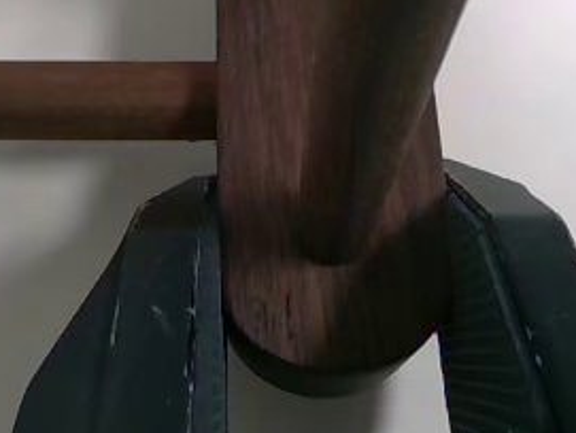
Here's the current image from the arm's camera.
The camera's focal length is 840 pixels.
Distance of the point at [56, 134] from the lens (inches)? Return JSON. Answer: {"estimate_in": 4.1}
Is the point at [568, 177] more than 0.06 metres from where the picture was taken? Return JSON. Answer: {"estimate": true}
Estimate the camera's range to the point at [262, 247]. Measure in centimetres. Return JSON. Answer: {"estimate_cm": 8.5}
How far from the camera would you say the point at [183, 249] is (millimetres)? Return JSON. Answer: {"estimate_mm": 77}
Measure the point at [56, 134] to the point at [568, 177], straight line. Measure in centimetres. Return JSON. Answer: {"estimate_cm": 7.2}
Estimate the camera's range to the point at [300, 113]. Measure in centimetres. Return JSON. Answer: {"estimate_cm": 9.1}
